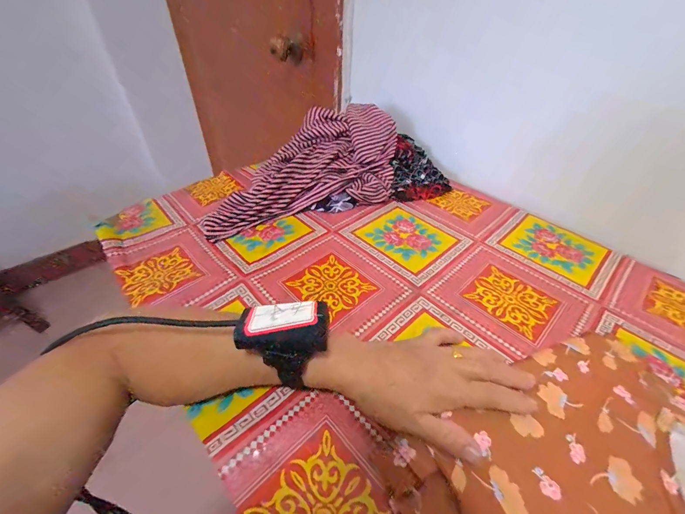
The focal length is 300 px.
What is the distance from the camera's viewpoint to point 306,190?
481 millimetres

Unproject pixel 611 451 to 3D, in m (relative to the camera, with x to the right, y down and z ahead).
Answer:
(0.210, 0.152, 0.234)

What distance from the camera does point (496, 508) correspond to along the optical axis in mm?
203

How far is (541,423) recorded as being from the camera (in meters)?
0.243

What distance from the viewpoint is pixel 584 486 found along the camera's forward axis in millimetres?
216

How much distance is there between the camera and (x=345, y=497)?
0.723 feet

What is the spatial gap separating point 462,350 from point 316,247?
0.232m

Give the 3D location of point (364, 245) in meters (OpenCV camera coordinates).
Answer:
(0.032, -0.016, 0.434)

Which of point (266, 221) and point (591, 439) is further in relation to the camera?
point (266, 221)

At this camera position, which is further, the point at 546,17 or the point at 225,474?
the point at 546,17

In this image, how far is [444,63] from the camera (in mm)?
695

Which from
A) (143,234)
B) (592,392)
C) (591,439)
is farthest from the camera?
(143,234)

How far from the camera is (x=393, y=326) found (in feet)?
1.087

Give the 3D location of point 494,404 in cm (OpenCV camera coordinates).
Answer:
(12.3, 11.9, 24.2)

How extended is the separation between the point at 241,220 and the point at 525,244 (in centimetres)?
42.4

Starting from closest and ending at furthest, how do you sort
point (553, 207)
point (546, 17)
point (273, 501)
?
point (273, 501)
point (546, 17)
point (553, 207)

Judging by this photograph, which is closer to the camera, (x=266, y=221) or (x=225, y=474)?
(x=225, y=474)

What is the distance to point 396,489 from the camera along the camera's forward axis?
0.716ft

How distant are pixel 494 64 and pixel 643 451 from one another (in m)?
0.759

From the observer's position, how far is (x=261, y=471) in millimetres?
230

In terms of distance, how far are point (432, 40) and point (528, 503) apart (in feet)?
2.601

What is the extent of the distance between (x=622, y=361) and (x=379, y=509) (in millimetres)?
266

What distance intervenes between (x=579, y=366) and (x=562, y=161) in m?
0.677
